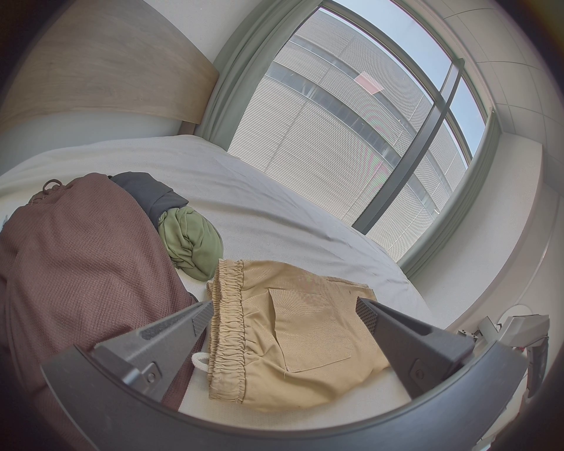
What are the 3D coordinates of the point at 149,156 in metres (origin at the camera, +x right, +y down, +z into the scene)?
(-0.413, -0.216, 0.352)

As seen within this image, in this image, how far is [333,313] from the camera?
24.3 cm

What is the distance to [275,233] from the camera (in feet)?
1.35

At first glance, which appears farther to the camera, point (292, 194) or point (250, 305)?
point (292, 194)

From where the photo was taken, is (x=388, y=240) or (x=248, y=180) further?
(x=388, y=240)

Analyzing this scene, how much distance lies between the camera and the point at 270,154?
109.8 cm

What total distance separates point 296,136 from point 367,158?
0.64 meters

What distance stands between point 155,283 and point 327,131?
4.253ft

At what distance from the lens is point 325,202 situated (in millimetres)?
1305

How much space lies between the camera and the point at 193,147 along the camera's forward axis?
2.099ft

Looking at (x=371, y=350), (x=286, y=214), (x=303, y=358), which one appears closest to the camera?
(x=303, y=358)

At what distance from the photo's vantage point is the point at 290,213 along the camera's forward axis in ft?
2.08

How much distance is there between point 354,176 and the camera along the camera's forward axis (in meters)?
1.21

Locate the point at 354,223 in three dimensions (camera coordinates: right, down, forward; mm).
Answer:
(708, -21, 1400)

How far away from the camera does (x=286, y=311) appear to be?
7.87 inches

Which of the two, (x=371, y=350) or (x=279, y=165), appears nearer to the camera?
(x=371, y=350)

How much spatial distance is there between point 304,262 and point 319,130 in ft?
3.51

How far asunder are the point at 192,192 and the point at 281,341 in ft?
1.22

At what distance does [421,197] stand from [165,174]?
75.91 inches

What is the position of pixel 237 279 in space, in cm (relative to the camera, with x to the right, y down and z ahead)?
(-5.5, 6.7, 17.9)

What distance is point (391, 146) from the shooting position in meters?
1.09

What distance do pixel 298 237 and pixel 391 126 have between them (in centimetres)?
141.7

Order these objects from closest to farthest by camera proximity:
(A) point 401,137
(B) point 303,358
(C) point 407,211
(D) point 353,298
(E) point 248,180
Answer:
(B) point 303,358 < (D) point 353,298 < (E) point 248,180 < (A) point 401,137 < (C) point 407,211
